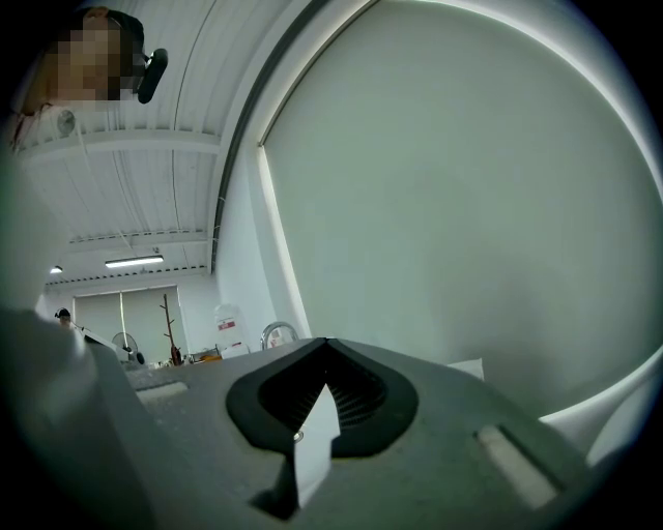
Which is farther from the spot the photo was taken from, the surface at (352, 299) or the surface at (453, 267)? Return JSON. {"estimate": "surface at (352, 299)"}
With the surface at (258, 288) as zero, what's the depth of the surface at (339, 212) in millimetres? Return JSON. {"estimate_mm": -307}
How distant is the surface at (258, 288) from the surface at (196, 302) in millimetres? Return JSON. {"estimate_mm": 3905}
